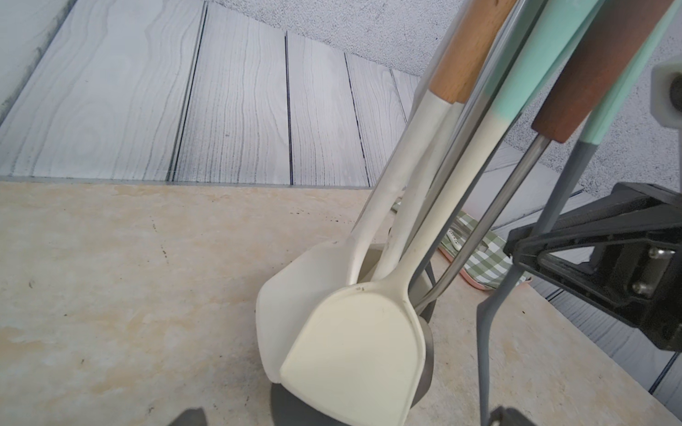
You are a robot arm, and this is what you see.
- which farther pixel [584, 332] or the cream spatulas located at [352, 356]: pixel [584, 332]
- pixel [409, 74] depth (centimetres): 71.7
- Distance (pixel [598, 17], the cream spatulas located at [352, 356]) (centimetres): 20.6
- depth to pixel [598, 17] (centimetres): 13.6
- far object pixel [53, 347] vs pixel [360, 13]: pixel [360, 13]
- pixel [427, 84] vs pixel [68, 287] closest: pixel [427, 84]
